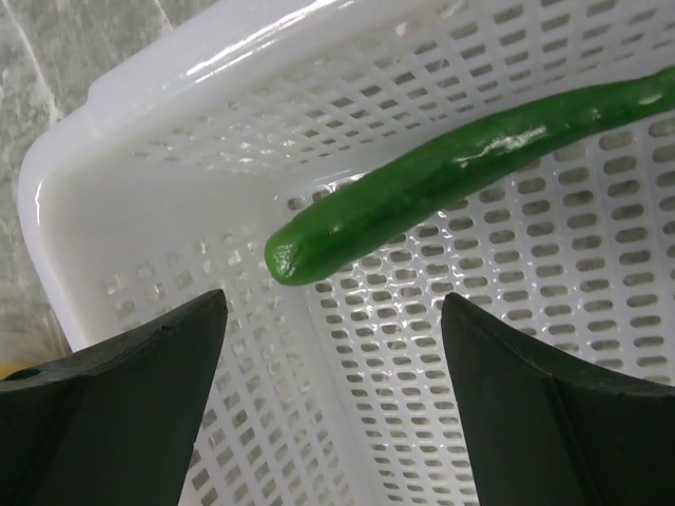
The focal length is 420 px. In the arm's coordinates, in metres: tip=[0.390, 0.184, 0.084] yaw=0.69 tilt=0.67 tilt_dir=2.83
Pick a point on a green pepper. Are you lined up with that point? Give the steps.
Green pepper: at (394, 197)
Where the gripper would land, going straight down: (387, 250)
Gap right in the picture ≈ 0.011 m
Gap up in the picture ≈ 0.032 m
Picture right, in the arm's axes = (cos(yaw), sin(yaw)) = (cos(0.69), sin(0.69)) = (0.771, 0.637)
Picture up, in the arm's axes = (-sin(yaw), cos(yaw)) = (-0.637, 0.771)
Move = gap right × picture right + gap up × picture up = 0.011 × (0.771, 0.637) + 0.032 × (-0.637, 0.771) = (-0.012, 0.032) m
Goal = tip + move = (0.390, 0.184) + (-0.012, 0.032) = (0.378, 0.216) m
Distance to move = √((-0.012)² + 0.032²) = 0.034 m
Lined up (within 0.02 m)? 0.034 ≥ 0.02, so no
